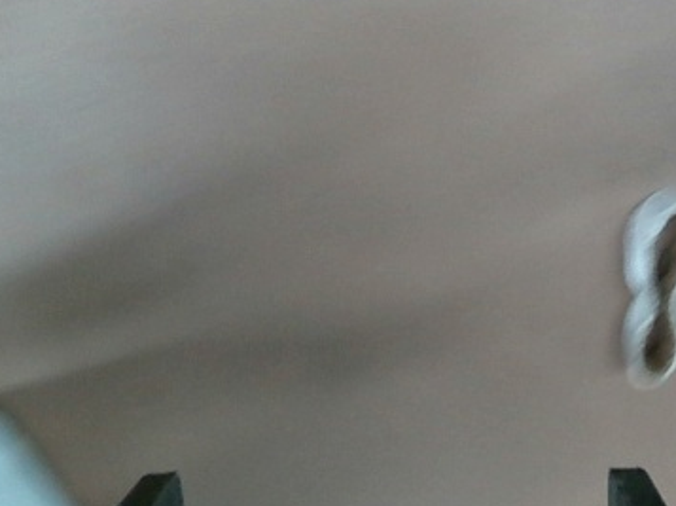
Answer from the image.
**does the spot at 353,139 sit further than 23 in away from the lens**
No.

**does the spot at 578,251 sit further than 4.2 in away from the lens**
Yes.

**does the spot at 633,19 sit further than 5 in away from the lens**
Yes.

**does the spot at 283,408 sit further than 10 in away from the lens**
Yes.

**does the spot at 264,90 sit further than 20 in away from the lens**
No.

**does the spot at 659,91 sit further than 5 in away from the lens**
Yes.

